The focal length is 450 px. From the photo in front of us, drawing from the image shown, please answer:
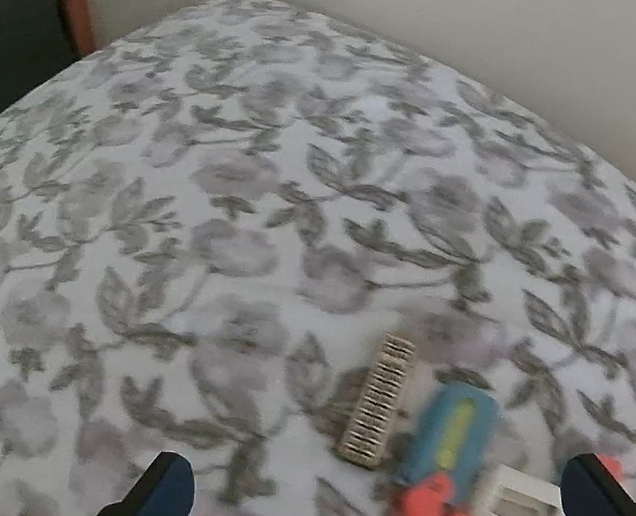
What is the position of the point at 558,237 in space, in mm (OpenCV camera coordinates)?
(193, -22, 323)

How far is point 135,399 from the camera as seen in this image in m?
0.247

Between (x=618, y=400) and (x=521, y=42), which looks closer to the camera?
(x=618, y=400)

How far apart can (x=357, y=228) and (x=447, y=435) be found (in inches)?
6.37

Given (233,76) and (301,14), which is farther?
(301,14)

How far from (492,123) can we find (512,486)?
34.4 cm

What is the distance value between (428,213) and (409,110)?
0.450 ft

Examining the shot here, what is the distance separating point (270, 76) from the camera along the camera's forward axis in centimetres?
44.8

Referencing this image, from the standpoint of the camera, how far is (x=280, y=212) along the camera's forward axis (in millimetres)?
333

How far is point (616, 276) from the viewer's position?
0.301 metres

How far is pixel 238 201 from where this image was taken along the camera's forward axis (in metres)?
0.340

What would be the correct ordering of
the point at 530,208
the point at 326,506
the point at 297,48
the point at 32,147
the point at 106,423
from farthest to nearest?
the point at 297,48, the point at 32,147, the point at 530,208, the point at 106,423, the point at 326,506

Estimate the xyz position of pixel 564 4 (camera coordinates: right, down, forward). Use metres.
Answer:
(0.234, -0.273, 0.350)

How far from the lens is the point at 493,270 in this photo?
0.302 metres

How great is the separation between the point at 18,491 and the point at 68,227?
209 mm

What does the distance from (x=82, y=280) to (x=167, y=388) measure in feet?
0.383

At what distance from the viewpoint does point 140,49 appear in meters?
0.510

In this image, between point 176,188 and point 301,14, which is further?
point 301,14

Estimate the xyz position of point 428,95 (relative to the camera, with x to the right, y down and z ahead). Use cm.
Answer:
(10.8, -17.1, 43.0)

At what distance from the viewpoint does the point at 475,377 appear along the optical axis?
0.254 metres

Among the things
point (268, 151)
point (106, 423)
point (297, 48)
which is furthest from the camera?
point (297, 48)

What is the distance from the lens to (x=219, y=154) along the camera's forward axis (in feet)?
1.226

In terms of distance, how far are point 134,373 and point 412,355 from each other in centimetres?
17.2
